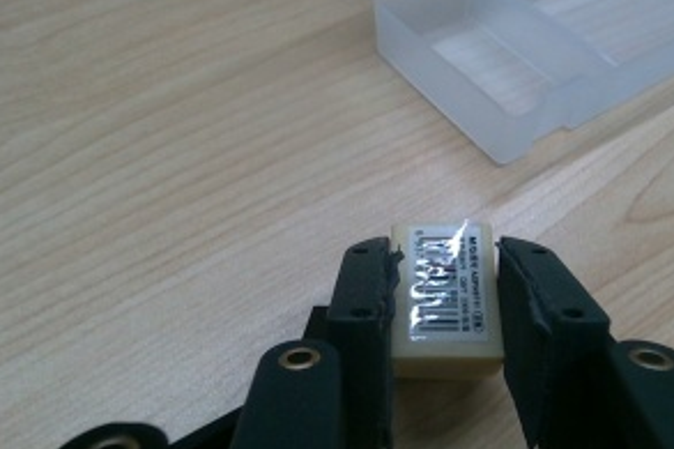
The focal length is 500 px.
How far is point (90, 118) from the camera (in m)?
0.161
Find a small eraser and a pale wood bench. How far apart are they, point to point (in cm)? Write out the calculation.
Small eraser: pixel (445, 298), depth ≈ 9.2 cm
Pale wood bench: pixel (116, 148), depth ≈ 15.4 cm
Difference across the image ≈ 10.4 cm
Depth difference = 15.4 − 9.2 = 6.2 cm
Distance = √(difference across the image² + depth difference²) = √(10.4² + 6.2²) = 12.1 cm
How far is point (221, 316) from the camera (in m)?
0.124
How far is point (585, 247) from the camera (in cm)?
13.6
